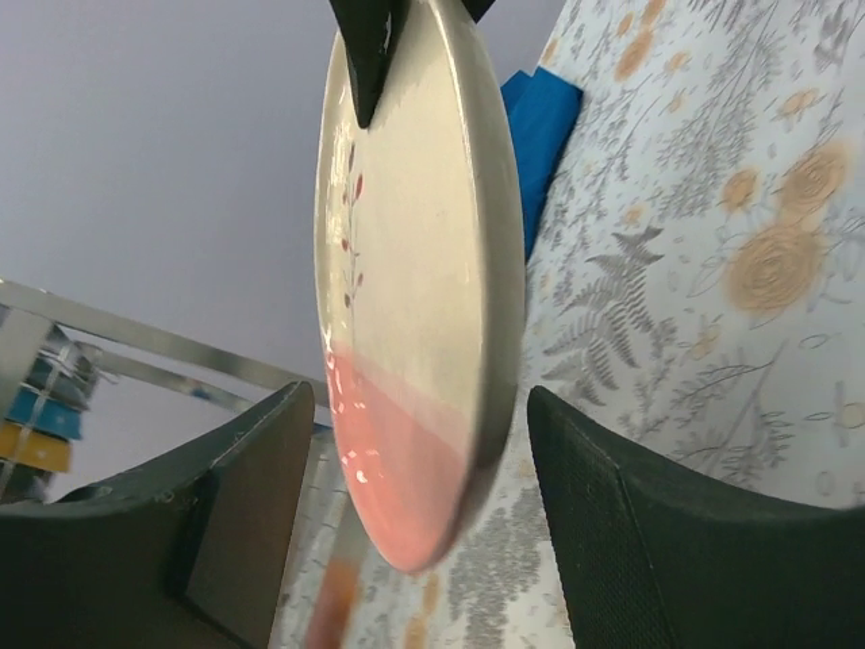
Distance from the fingertips to the blue cloth at <542, 104>: 44.5 centimetres.
